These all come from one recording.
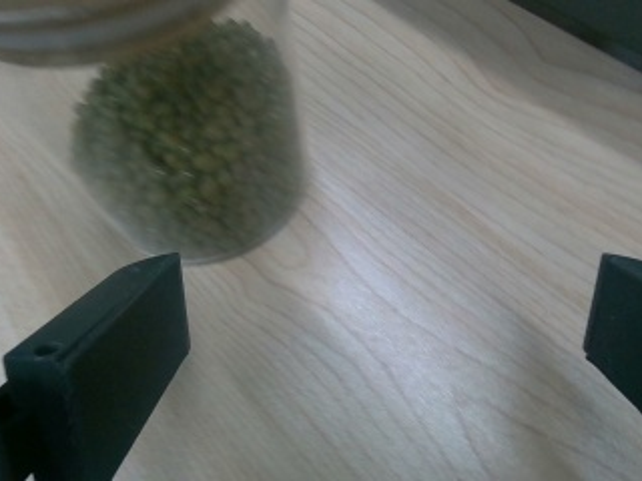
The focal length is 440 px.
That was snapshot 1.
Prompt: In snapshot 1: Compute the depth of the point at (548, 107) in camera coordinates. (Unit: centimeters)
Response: ~18.6 centimeters.

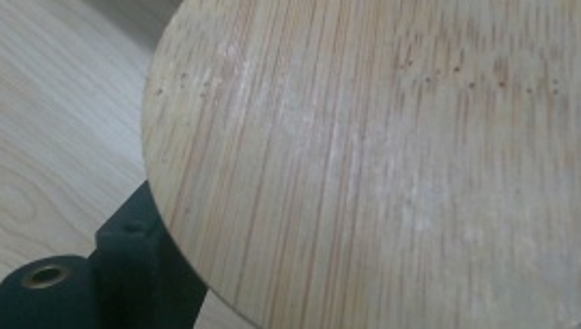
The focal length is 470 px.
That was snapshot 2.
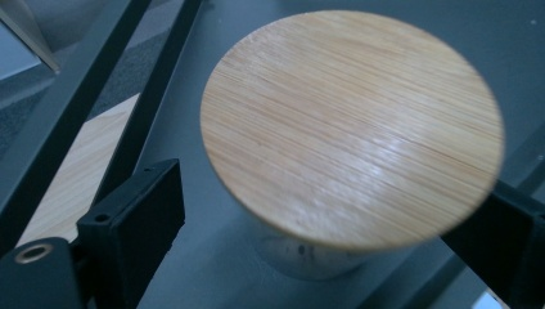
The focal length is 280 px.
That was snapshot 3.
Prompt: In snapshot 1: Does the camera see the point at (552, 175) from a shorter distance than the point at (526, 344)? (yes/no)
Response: No.

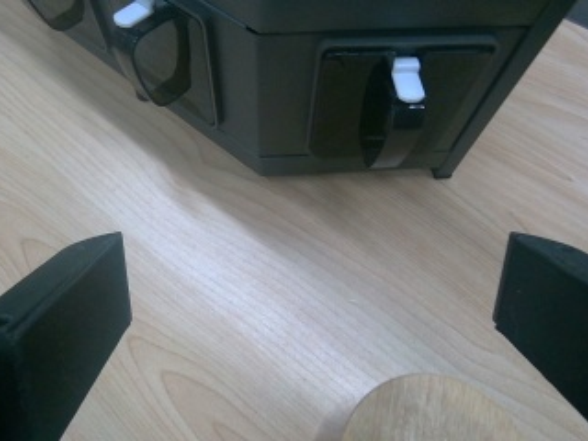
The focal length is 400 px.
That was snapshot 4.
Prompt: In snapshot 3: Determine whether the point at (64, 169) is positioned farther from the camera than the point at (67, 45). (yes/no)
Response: No.

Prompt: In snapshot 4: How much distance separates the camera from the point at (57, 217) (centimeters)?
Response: ~24.7 centimeters.

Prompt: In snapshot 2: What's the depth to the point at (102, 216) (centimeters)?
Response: ~21.7 centimeters.

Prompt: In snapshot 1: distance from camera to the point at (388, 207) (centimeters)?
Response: ~16.7 centimeters.

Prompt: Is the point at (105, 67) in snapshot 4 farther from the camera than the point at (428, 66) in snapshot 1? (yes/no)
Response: Yes.

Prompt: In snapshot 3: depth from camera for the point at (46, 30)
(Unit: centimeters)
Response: ~156.3 centimeters.

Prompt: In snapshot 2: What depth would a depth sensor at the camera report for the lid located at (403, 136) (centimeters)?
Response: ~5.6 centimeters.

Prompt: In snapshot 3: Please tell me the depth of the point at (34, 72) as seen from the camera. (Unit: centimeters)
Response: ~133.5 centimeters.

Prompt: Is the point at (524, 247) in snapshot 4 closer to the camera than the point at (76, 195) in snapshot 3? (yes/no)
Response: Yes.

